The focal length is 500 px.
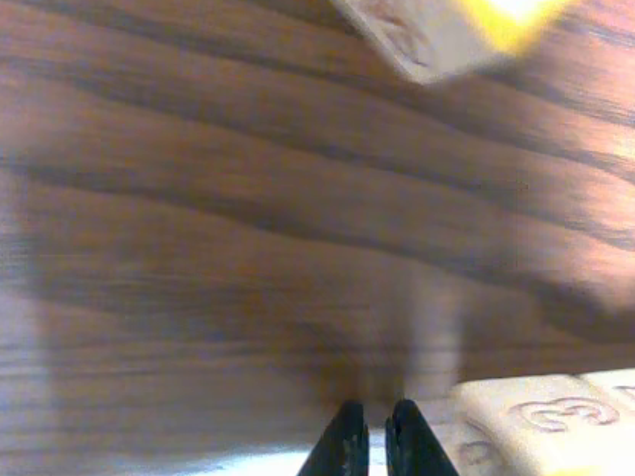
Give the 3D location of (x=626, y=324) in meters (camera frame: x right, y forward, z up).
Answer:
(0.070, 0.104, -0.019)

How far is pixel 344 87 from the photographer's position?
3.32 inches

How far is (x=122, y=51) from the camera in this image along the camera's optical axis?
7.8cm

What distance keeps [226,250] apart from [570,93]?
0.07 m

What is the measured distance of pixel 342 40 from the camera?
3.27 inches

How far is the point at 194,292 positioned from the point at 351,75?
0.148 feet

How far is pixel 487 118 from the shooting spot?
0.09 metres

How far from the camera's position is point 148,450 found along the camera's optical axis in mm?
89

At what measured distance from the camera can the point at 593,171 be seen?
0.10 meters

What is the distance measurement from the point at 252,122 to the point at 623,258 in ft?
0.27

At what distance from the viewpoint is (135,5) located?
77mm

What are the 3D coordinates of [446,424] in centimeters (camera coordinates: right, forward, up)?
(2.7, 9.9, -3.9)

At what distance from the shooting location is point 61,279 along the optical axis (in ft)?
0.27

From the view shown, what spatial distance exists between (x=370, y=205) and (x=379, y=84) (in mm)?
21

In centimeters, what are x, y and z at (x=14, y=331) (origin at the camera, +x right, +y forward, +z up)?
(-4.7, 8.2, -1.5)

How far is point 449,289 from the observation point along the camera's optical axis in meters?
0.09

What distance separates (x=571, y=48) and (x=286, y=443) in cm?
9.3
